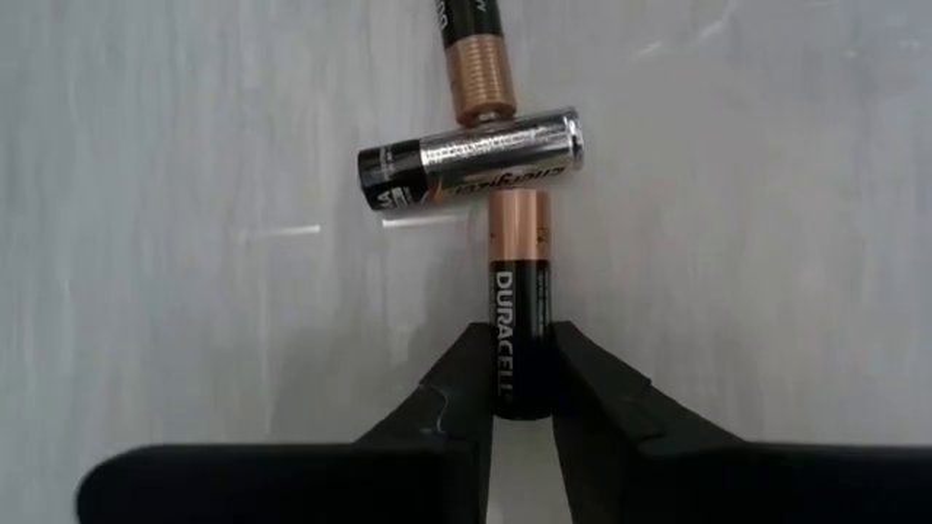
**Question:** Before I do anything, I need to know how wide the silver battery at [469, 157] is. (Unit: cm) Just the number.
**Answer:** 1.3

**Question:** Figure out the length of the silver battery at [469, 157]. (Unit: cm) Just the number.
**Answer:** 4.8

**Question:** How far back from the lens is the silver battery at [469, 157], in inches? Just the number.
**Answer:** 3.9

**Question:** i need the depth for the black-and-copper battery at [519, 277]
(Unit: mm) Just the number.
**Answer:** 97

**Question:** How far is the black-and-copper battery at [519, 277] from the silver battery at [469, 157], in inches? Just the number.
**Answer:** 1.1

